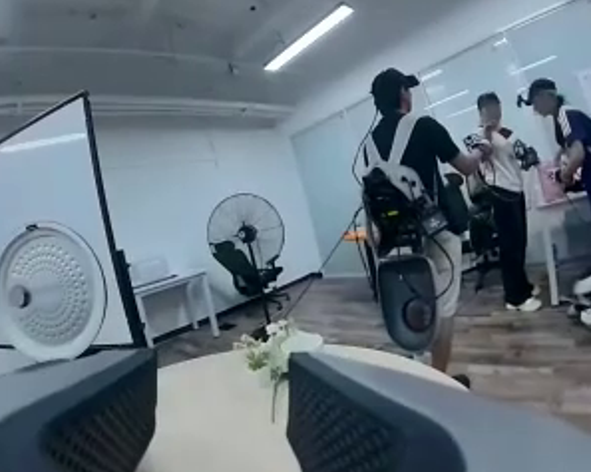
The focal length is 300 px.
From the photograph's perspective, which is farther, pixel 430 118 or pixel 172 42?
pixel 172 42

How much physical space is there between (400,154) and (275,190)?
3271 mm

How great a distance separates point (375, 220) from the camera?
145.2cm

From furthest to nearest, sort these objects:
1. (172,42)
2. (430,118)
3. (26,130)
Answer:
1. (172,42)
2. (430,118)
3. (26,130)

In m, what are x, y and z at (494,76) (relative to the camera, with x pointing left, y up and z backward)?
(-2.141, 1.565, -2.709)

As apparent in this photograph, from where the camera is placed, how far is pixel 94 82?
2525mm

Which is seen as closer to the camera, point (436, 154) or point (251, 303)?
point (436, 154)

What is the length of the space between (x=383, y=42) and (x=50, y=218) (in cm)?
395.1

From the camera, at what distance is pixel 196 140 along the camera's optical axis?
3.704 m

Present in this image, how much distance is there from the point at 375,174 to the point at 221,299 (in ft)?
9.317

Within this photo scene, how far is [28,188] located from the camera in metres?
0.807

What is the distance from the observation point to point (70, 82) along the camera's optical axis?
7.664 ft

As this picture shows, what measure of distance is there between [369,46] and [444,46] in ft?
3.154

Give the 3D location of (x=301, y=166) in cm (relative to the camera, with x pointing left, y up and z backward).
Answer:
(-11.2, 108.3, -464.5)

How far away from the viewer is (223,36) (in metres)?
3.503

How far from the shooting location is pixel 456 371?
1681mm

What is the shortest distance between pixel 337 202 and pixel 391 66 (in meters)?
1.927

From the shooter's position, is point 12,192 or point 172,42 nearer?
point 12,192

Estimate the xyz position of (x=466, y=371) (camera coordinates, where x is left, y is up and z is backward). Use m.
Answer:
(-1.021, -0.789, -1.657)

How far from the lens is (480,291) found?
106.44 inches

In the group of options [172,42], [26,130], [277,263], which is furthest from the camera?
[277,263]

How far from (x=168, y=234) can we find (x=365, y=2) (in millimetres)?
3834

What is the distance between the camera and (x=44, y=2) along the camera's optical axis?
170.8 cm
